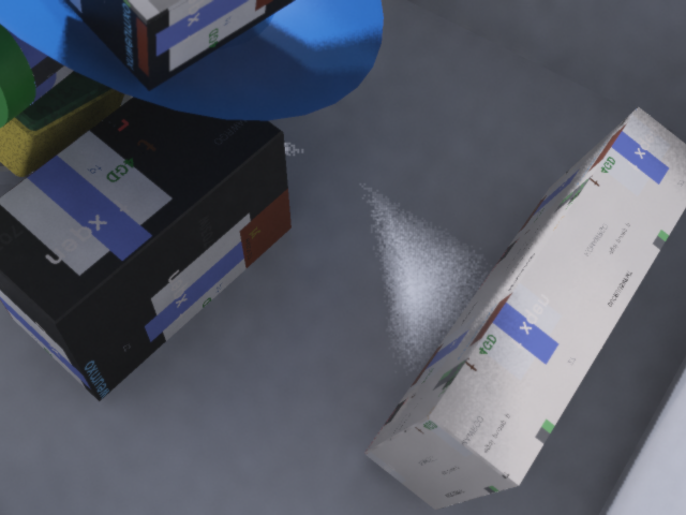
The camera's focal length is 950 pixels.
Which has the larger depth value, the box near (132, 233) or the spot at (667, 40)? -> the spot at (667, 40)
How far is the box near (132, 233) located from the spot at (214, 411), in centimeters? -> about 9.4 centimeters
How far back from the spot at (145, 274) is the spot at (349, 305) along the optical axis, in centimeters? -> about 6.3 centimeters
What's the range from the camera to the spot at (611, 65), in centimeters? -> about 49.7 centimeters
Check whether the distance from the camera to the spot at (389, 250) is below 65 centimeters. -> yes
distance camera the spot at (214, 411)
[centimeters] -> about 42.4 centimeters
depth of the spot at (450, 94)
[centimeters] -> about 51.7 centimeters
